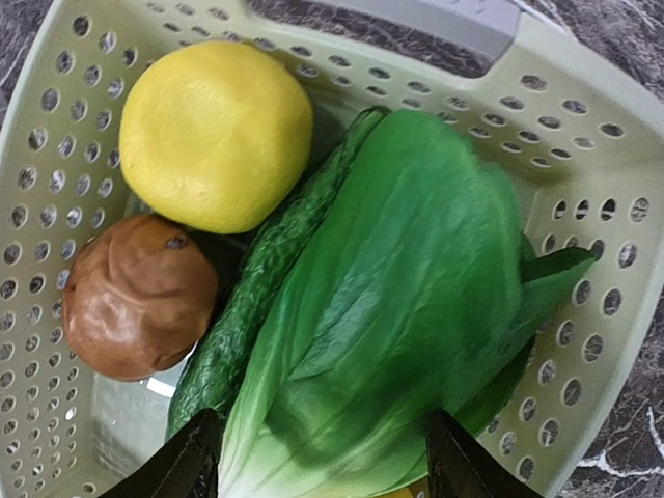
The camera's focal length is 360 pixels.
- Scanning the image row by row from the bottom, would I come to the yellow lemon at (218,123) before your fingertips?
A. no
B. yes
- A
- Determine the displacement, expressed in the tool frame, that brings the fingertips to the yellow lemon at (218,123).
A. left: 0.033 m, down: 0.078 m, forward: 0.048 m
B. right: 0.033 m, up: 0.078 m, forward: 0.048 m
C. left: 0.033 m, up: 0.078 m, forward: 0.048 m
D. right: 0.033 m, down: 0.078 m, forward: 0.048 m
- C
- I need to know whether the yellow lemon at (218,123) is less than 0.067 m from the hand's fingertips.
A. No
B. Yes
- A
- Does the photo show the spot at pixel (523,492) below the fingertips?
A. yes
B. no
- A
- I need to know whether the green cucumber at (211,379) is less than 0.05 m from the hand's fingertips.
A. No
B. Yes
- A
